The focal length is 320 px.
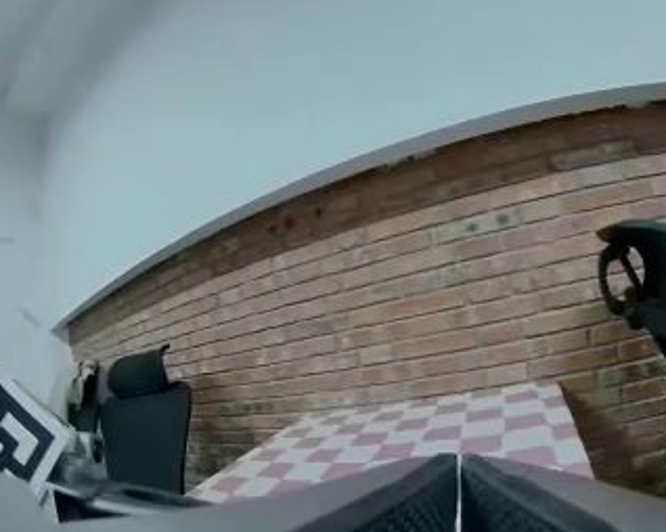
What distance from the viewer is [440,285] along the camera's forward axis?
811mm

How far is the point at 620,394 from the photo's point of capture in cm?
53.2

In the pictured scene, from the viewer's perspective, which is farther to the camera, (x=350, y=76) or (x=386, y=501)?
(x=350, y=76)

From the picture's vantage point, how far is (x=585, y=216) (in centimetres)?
61.1

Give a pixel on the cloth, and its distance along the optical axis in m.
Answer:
(474, 432), 0.534 m

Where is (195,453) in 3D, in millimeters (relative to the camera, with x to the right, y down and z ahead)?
(-702, 842, 1413)

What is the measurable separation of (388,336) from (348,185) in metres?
0.47

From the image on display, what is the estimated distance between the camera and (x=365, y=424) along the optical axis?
0.78m

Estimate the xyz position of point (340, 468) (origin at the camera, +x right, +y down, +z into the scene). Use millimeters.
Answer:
(-9, 397, 576)

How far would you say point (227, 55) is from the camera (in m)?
1.11

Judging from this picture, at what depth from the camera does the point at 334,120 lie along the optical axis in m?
0.85

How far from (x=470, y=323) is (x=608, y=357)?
383 millimetres

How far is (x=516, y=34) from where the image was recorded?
1.968 feet

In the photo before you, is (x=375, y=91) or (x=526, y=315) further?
(x=375, y=91)

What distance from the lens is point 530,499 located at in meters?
0.06

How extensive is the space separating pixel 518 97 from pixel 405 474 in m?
0.79

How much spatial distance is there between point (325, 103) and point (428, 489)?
943 millimetres
